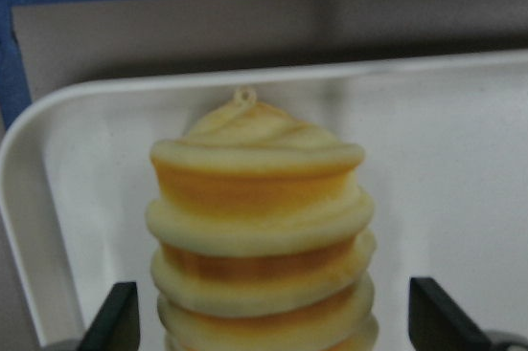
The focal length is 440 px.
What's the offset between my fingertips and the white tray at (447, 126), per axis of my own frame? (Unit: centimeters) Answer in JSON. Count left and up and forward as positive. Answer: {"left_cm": -5.5, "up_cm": 6.1, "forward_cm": -1.2}
